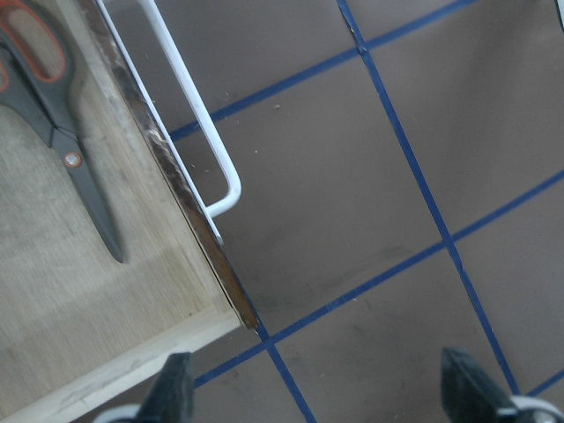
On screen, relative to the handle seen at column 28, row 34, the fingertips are lower.
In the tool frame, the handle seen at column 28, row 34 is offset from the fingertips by 21.2 cm to the left, 17.9 cm up and 17.3 cm forward.
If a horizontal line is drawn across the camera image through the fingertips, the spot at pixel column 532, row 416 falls below it.
